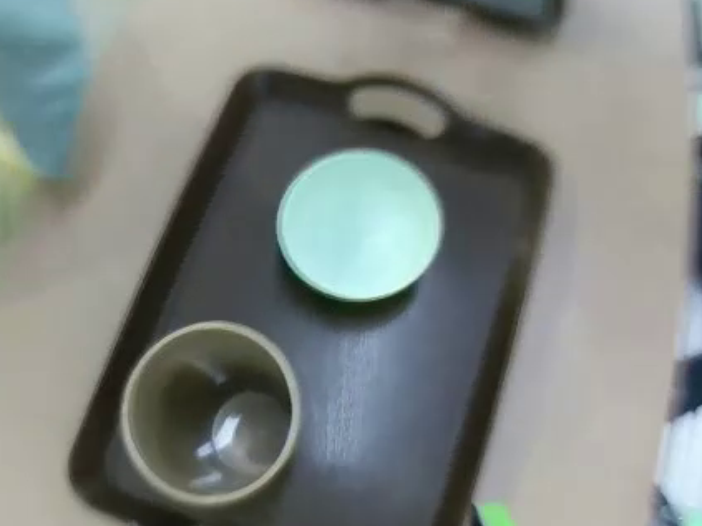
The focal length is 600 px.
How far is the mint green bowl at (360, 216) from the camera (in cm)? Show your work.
Real size ≈ 11.8 cm
Edge pixels: (277, 225), (442, 225)
Size in the image = 442 − 277 = 165 px
Depth = focal length × real size ÷ size in the image = 600 × 11.8 ÷ 165 = 42.9 cm
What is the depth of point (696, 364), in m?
0.556
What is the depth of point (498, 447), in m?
0.430
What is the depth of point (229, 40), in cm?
54.5
